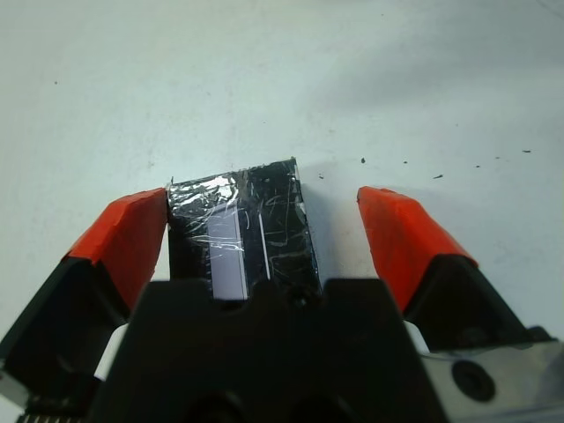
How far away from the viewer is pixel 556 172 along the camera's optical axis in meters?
0.11

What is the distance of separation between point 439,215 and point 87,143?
0.24m

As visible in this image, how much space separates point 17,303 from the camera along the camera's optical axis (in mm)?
178

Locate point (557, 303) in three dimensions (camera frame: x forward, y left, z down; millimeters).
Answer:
(100, -116, 32)

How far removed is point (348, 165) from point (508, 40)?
0.349 feet

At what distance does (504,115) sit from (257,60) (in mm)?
143

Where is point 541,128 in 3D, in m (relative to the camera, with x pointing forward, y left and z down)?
(0.118, -0.128, -0.043)

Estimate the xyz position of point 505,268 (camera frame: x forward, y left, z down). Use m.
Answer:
(0.109, -0.100, 0.019)

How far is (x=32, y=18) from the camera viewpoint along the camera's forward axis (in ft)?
0.92

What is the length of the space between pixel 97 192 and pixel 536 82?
26.3 cm

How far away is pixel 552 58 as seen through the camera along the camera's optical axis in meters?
0.12

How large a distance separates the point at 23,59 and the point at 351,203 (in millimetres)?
352

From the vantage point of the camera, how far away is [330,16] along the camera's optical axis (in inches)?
6.79

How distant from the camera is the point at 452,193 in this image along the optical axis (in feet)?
0.40

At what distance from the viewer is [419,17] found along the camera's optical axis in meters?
0.15

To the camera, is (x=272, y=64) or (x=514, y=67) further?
(x=272, y=64)

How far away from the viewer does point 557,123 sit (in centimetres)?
11.6

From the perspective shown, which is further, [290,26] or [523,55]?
[290,26]

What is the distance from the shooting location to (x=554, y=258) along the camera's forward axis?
0.10 meters

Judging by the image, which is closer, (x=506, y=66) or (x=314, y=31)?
(x=506, y=66)

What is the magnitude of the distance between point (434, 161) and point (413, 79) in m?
0.05
